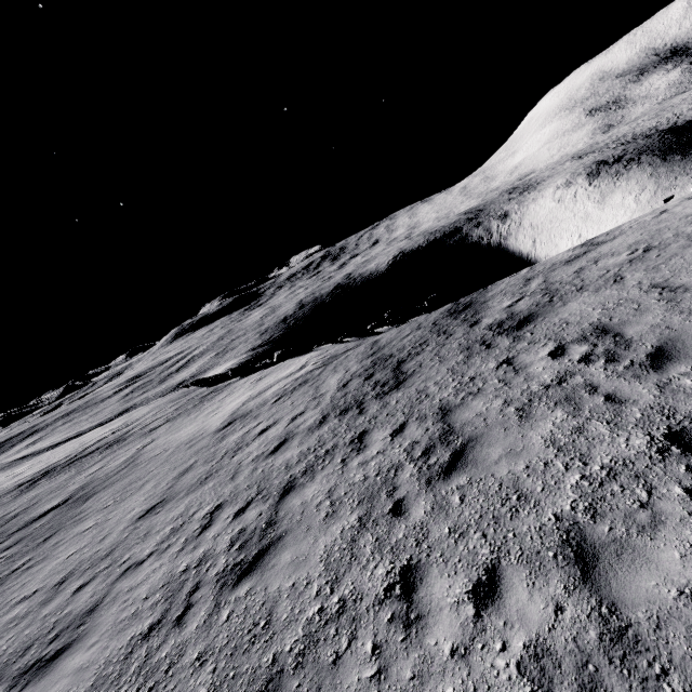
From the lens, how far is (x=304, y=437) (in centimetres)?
1014

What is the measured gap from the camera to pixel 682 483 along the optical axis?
13.6 ft

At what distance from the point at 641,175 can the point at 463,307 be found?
7584 centimetres

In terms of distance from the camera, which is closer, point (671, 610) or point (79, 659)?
point (671, 610)

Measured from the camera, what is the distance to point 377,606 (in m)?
4.52

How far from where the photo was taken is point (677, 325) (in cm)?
687

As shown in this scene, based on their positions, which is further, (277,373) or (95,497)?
(277,373)

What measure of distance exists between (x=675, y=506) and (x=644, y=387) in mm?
2495

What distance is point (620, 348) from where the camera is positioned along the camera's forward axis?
23.2ft

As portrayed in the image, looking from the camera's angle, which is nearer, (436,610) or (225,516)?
(436,610)

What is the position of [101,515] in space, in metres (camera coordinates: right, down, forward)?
(-8.31, 5.74, 11.73)

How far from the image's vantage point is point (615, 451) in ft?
16.3

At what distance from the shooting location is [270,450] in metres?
10.4

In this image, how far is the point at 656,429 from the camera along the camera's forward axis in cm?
498

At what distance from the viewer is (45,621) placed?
7492mm

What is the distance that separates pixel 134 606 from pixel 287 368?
13.8 metres

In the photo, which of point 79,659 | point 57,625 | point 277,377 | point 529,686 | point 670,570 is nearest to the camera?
point 529,686

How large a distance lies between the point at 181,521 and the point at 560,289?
13.2 metres

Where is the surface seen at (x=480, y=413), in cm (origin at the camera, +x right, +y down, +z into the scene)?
(282, 142, 725)

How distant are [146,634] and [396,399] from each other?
6982 mm

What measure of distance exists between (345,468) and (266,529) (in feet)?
6.58

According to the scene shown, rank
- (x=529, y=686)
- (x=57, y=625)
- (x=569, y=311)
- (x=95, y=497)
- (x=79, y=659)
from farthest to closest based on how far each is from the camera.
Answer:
(x=95, y=497), (x=569, y=311), (x=57, y=625), (x=79, y=659), (x=529, y=686)

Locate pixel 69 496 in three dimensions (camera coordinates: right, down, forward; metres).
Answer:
(-12.08, 6.60, 15.13)
